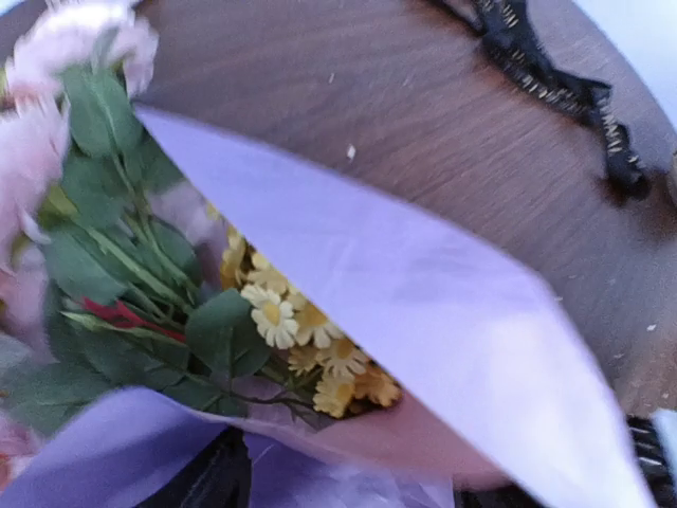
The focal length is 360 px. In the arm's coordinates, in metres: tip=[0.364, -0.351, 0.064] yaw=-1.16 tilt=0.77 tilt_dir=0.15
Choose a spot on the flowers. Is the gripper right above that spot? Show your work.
Flowers: pixel (159, 275)
Where the gripper would land: (325, 428)
Offset right in the picture: about -0.069 m
Offset up in the picture: about 0.056 m
Picture right, in the arm's axes = (cos(yaw), sin(yaw)) = (cos(-1.16), sin(-1.16)) = (0.399, -0.917)
Picture up, in the arm's axes = (-sin(yaw), cos(yaw)) = (0.917, 0.399)
Move = offset right * picture right + offset up * picture up = -0.069 * (0.399, -0.917) + 0.056 * (0.917, 0.399) = (0.024, 0.086) m
New position = tip + move = (0.364, -0.351) + (0.024, 0.086) = (0.388, -0.265) m
Length of the move = sqrt(0.024^2 + 0.086^2) = 0.089 m
Lined up (within 0.02 m)? 0.089 >= 0.02, so no
